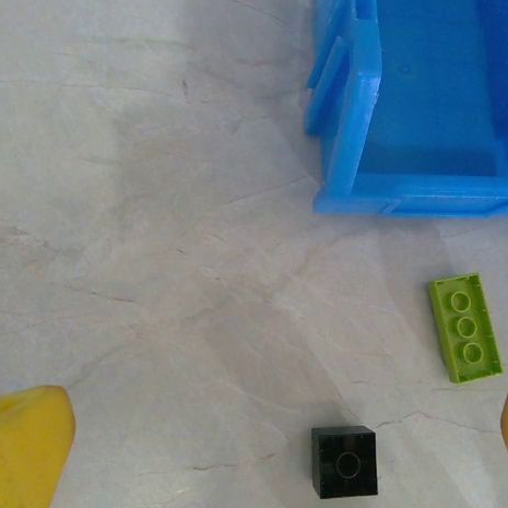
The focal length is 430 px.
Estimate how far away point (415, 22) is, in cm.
31.5
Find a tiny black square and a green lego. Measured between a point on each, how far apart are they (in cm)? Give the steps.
Tiny black square: at (344, 452), depth ≈ 22.9 cm
Green lego: at (468, 341), depth ≈ 26.6 cm
Offset in the image plane ≈ 9.7 cm
Depth offset = 26.6 - 22.9 = 3.7 cm
Total distance = √(offset in the image plane² + depth offset²) = √(9.7² + 3.7²) = 10.4 cm
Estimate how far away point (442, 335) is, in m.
0.267
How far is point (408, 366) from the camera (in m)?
0.266
